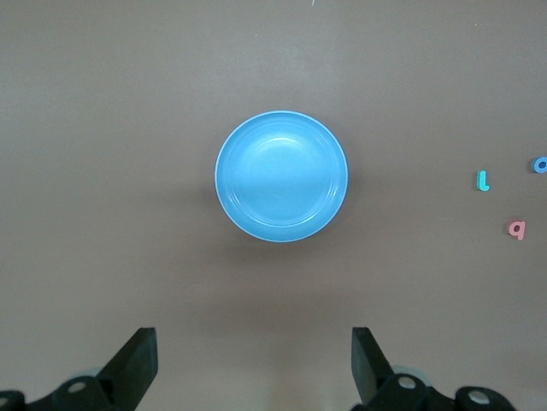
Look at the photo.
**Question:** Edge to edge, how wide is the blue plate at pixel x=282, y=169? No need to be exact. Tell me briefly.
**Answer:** The blue plate at pixel x=282, y=169 has a width of 8 in.

